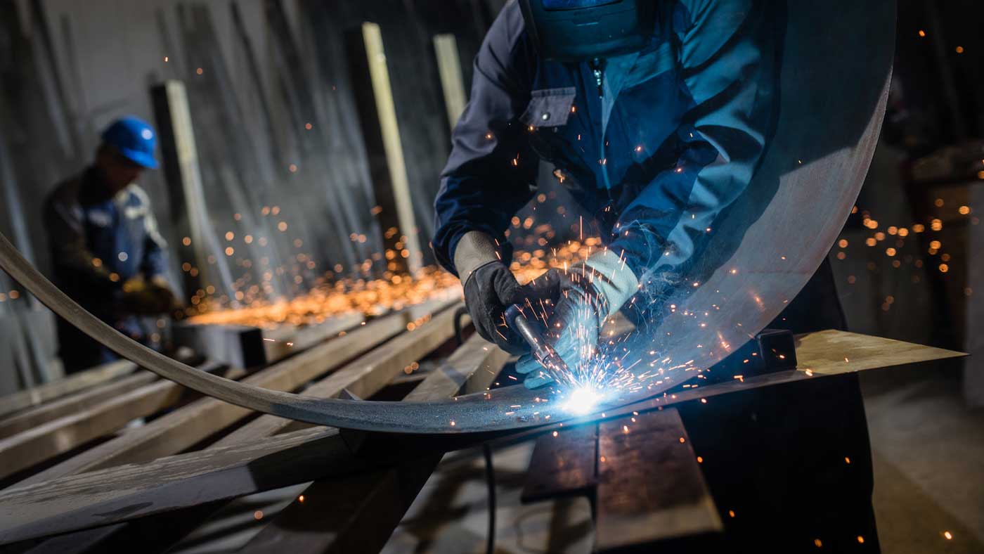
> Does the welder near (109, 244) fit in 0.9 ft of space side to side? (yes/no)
no
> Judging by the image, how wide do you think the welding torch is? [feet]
~0.1 ft
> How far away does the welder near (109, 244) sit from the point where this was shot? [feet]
~10.8 ft
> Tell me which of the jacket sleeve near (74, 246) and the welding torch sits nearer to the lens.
the welding torch
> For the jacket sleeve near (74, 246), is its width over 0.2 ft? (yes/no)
yes
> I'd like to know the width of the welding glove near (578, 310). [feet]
~0.4 ft
